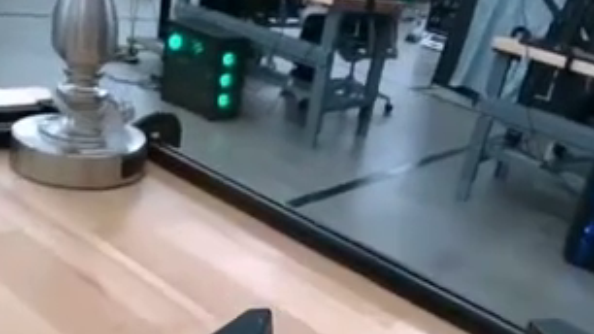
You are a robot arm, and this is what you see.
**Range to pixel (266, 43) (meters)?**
3.66 metres

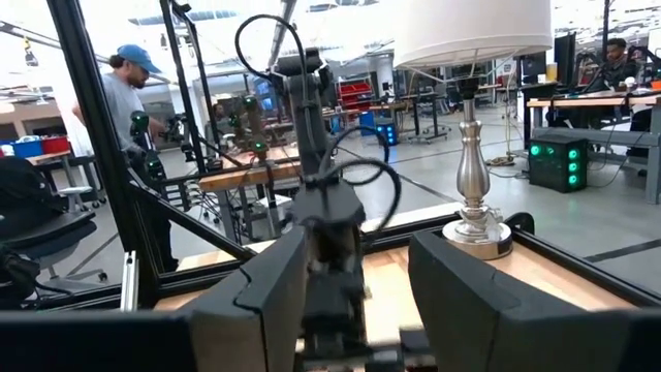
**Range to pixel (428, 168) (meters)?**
4.55 metres

